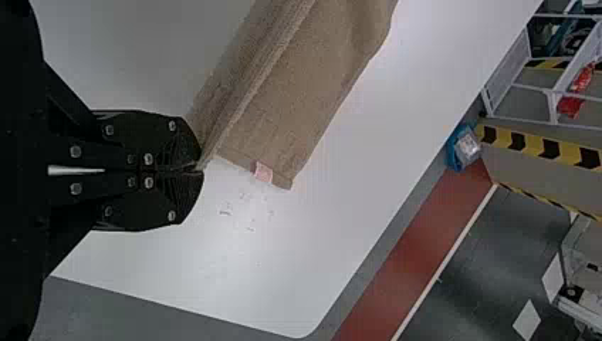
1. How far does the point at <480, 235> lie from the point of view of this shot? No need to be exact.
Around 315 centimeters.
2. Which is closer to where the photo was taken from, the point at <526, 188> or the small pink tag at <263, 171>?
The small pink tag at <263, 171>.
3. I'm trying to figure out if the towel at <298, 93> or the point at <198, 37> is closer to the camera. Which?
The point at <198, 37>.
